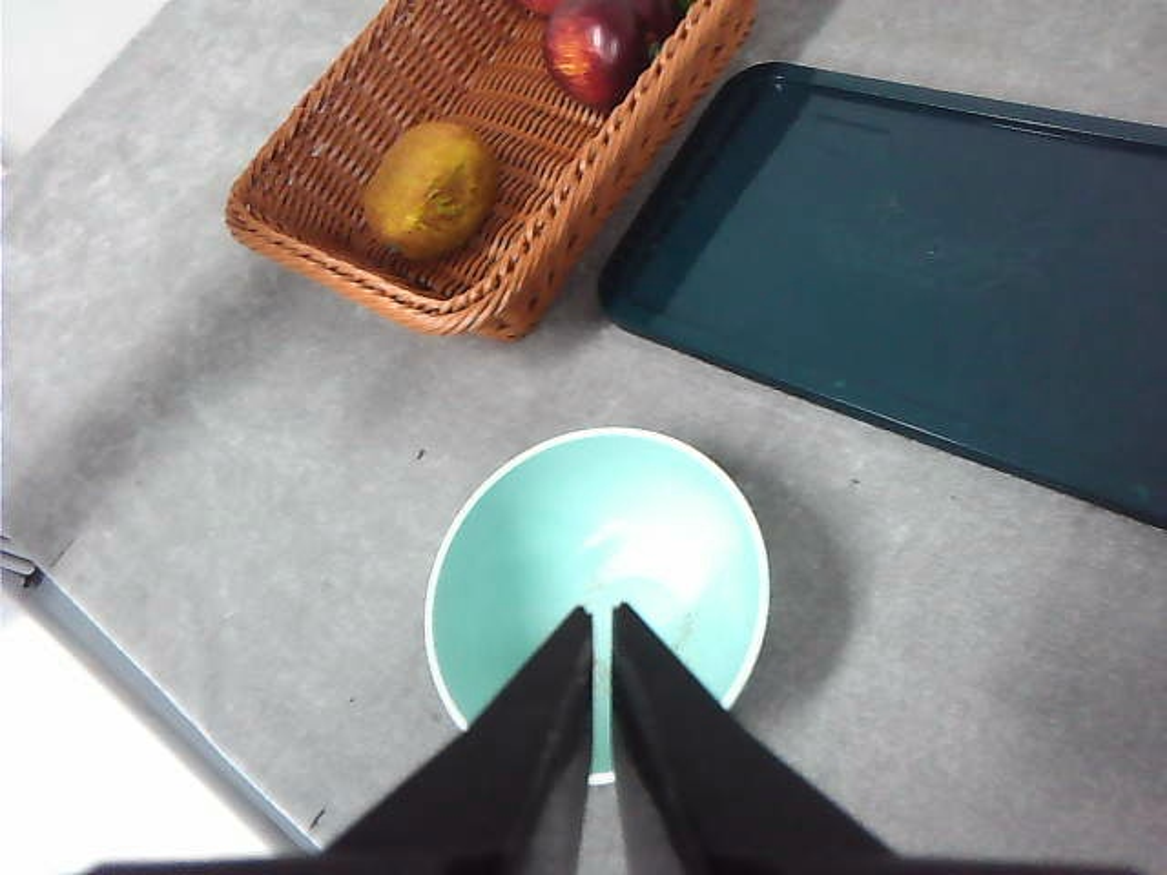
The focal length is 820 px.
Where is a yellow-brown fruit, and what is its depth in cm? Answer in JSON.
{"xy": [433, 186], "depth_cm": 38.9}
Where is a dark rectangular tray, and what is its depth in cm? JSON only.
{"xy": [910, 256], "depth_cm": 34.8}
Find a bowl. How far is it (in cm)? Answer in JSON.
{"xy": [598, 584], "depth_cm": 32.9}
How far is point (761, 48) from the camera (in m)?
0.43
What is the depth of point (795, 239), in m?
0.37
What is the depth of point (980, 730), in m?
0.27
